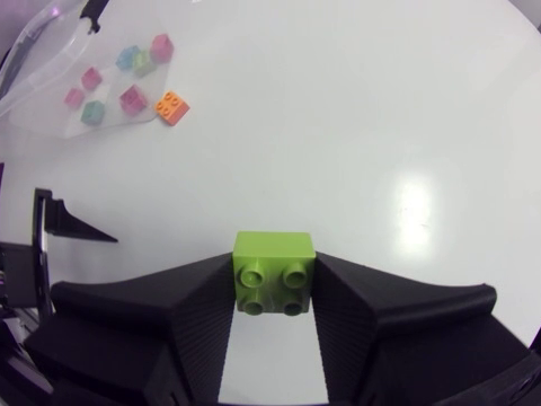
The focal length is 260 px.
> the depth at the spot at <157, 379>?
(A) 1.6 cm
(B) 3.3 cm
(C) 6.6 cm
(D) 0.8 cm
B
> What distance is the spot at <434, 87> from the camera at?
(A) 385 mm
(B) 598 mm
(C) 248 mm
C
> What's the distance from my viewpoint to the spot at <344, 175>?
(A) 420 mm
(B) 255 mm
B
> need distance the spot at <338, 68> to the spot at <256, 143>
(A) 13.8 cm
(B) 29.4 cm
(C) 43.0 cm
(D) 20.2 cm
A
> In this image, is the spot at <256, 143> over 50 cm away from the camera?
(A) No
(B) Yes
A
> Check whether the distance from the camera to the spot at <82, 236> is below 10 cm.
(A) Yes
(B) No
B
